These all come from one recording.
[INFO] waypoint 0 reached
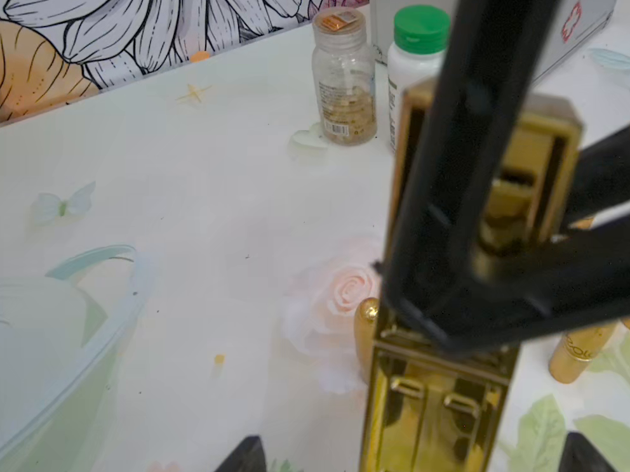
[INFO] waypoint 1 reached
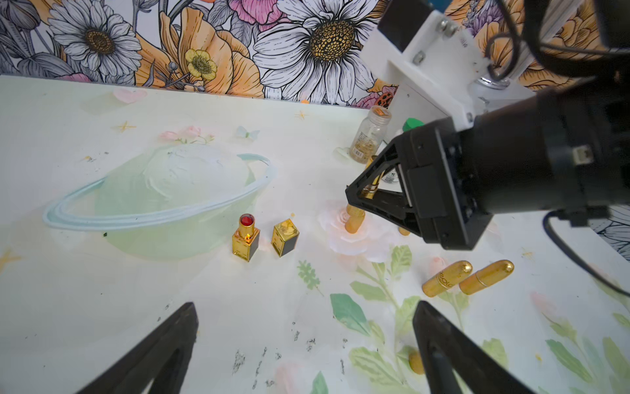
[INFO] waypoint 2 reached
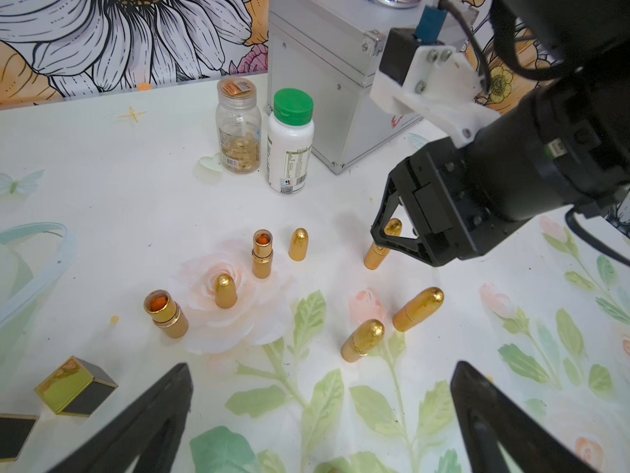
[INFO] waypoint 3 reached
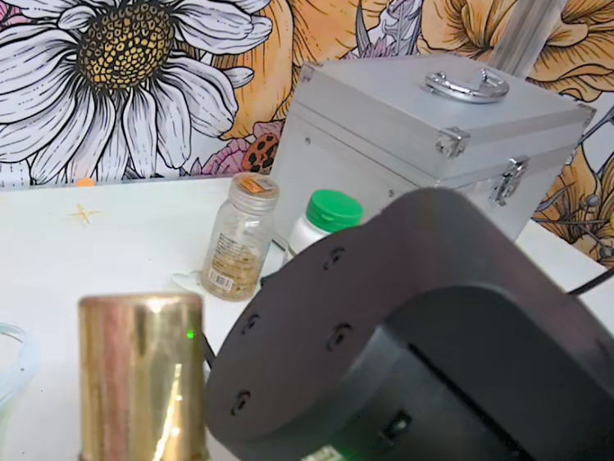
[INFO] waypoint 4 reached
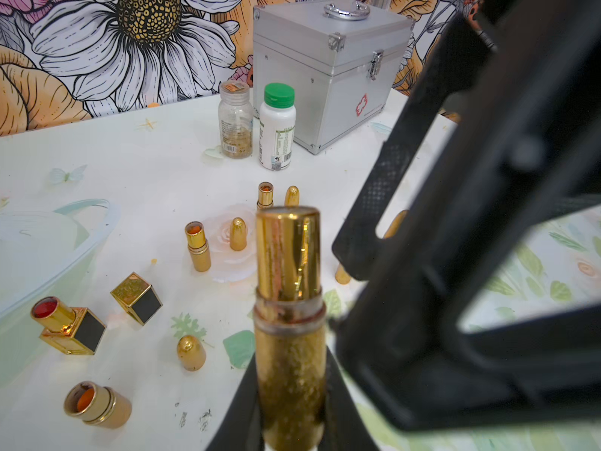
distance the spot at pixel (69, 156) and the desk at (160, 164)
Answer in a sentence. It's about 12.5 cm.
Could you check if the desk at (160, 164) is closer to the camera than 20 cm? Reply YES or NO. NO.
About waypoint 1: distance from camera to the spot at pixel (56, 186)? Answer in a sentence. It's about 27.3 cm away.
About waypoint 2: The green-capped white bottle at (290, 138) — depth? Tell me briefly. Roughly 27.6 cm.
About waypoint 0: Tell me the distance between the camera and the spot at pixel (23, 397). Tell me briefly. 29.5 cm from the camera.
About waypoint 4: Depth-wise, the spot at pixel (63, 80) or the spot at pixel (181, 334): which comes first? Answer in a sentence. The spot at pixel (181, 334) is the nearer one.
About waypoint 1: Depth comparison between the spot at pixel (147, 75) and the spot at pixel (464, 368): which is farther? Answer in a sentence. The spot at pixel (147, 75) is deeper.
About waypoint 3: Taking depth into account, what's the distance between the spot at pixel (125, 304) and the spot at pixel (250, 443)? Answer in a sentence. That's roughly 5.1 cm.
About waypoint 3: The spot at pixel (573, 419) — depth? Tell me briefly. 11.1 cm.
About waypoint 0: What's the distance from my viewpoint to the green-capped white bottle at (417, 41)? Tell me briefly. Estimated at 28.3 cm.
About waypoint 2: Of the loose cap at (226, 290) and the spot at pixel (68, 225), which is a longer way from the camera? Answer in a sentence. The spot at pixel (68, 225) is farther.
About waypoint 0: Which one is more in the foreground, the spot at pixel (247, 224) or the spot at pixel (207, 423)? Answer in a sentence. It looks like the spot at pixel (207, 423) is nearer.
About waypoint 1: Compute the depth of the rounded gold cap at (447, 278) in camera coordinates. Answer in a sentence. That's 26.2 cm.
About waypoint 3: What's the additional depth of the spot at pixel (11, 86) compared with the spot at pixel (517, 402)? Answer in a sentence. It's 40.2 cm deeper.
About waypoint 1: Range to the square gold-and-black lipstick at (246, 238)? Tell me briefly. Close to 24.3 cm.
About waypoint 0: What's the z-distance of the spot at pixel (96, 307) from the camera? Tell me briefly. Around 32.5 cm.
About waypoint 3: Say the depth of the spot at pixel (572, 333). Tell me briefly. About 12.0 cm from the camera.
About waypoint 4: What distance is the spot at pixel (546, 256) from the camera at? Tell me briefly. Looks like 36.2 cm.
